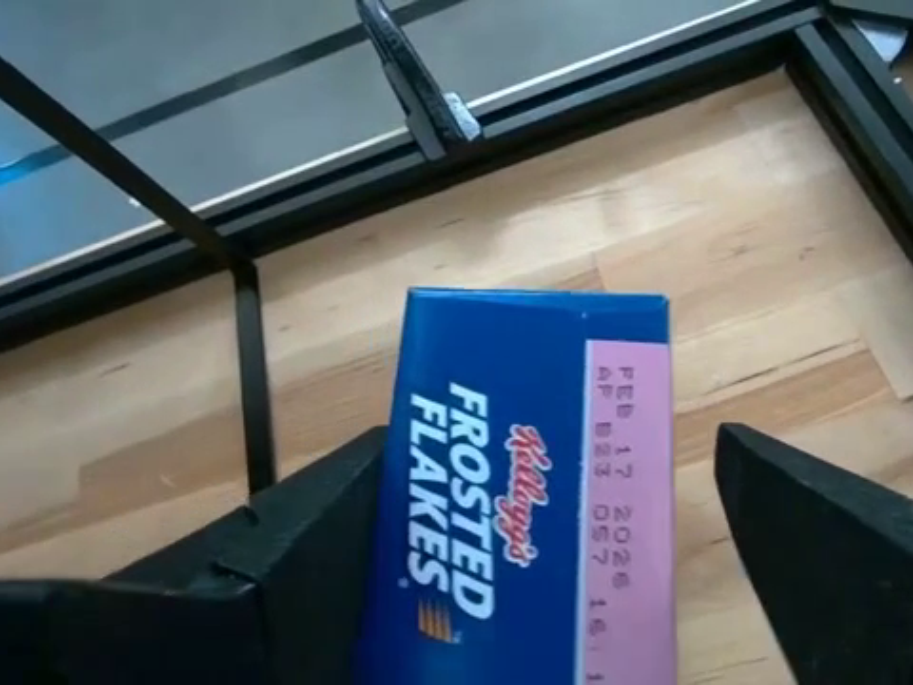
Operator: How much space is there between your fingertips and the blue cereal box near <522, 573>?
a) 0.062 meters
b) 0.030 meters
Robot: b
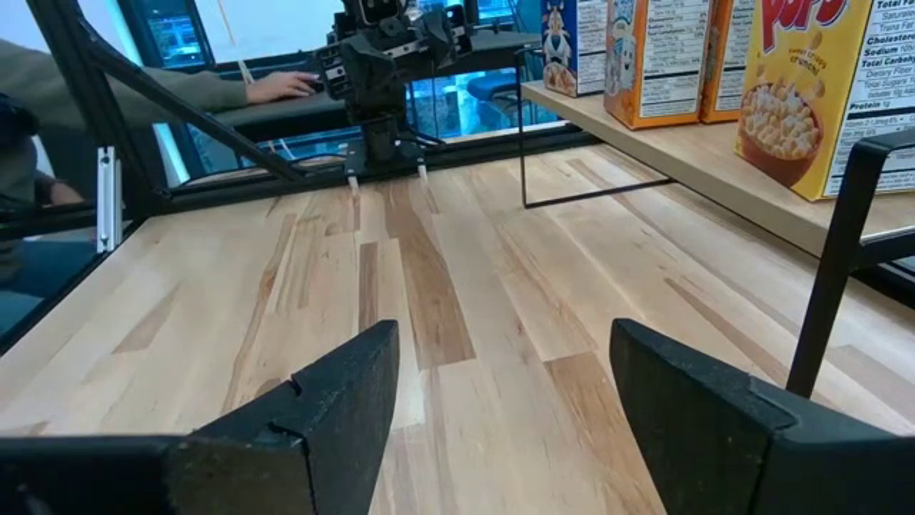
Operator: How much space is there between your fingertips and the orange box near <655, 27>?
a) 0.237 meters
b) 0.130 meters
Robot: a
